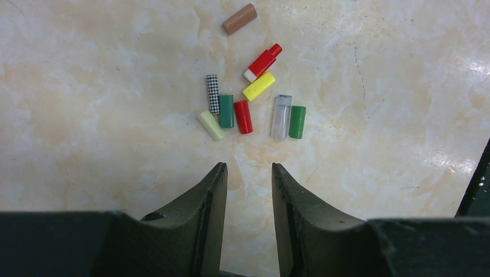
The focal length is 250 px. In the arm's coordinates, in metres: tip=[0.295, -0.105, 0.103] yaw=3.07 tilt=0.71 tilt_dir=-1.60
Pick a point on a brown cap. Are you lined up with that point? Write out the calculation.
Brown cap: pixel (245, 15)
Spot straight below the gripper: (252, 142)
Error right in the picture ~ -0.006 m
Error up in the picture ~ 0.113 m
Picture right, in the arm's axes = (cos(yaw), sin(yaw)) = (cos(3.07), sin(3.07)) = (-0.997, 0.072)
Picture up, in the arm's axes = (-sin(yaw), cos(yaw)) = (-0.072, -0.997)
Move = error right * picture right + error up * picture up = -0.006 * (-0.997, 0.072) + 0.113 * (-0.072, -0.997) = (-0.002, -0.113) m
Target = tip + move = (0.295, -0.105) + (-0.002, -0.113) = (0.293, -0.218) m
Length of the move = sqrt((-0.002)**2 + (-0.113)**2) = 0.113 m
Lined up (within 0.02 m)? 0.113 >= 0.02, so no
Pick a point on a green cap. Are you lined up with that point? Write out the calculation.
Green cap: pixel (298, 111)
Spot straight below the gripper: (252, 142)
Error right in the picture ~ 0.043 m
Error up in the picture ~ 0.031 m
Picture right, in the arm's axes = (cos(yaw), sin(yaw)) = (cos(3.07), sin(3.07)) = (-0.997, 0.072)
Picture up, in the arm's axes = (-sin(yaw), cos(yaw)) = (-0.072, -0.997)
Move = error right * picture right + error up * picture up = 0.043 * (-0.997, 0.072) + 0.031 * (-0.072, -0.997) = (-0.045, -0.028) m
Target = tip + move = (0.295, -0.105) + (-0.045, -0.028) = (0.250, -0.133) m
Length of the move = sqrt((-0.045)**2 + (-0.028)**2) = 0.053 m
Lined up (within 0.02 m)? 0.053 >= 0.02, so no
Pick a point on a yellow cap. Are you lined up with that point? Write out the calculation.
Yellow cap: pixel (264, 82)
Spot straight below the gripper: (252, 142)
Error right in the picture ~ 0.011 m
Error up in the picture ~ 0.057 m
Picture right, in the arm's axes = (cos(yaw), sin(yaw)) = (cos(3.07), sin(3.07)) = (-0.997, 0.072)
Picture up, in the arm's axes = (-sin(yaw), cos(yaw)) = (-0.072, -0.997)
Move = error right * picture right + error up * picture up = 0.011 * (-0.997, 0.072) + 0.057 * (-0.072, -0.997) = (-0.015, -0.056) m
Target = tip + move = (0.295, -0.105) + (-0.015, -0.056) = (0.280, -0.161) m
Length of the move = sqrt((-0.015)**2 + (-0.056)**2) = 0.058 m
Lined up (within 0.02 m)? 0.058 >= 0.02, so no
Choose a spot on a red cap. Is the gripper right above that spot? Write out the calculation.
Red cap: pixel (242, 112)
Spot straight below the gripper: (252, 142)
Error right in the picture ~ -0.009 m
Error up in the picture ~ 0.029 m
Picture right, in the arm's axes = (cos(yaw), sin(yaw)) = (cos(3.07), sin(3.07)) = (-0.997, 0.072)
Picture up, in the arm's axes = (-sin(yaw), cos(yaw)) = (-0.072, -0.997)
Move = error right * picture right + error up * picture up = -0.009 * (-0.997, 0.072) + 0.029 * (-0.072, -0.997) = (0.007, -0.030) m
Target = tip + move = (0.295, -0.105) + (0.007, -0.030) = (0.302, -0.135) m
Length of the move = sqrt(0.007**2 + (-0.030)**2) = 0.031 m
Lined up (within 0.02 m)? 0.031 >= 0.02, so no
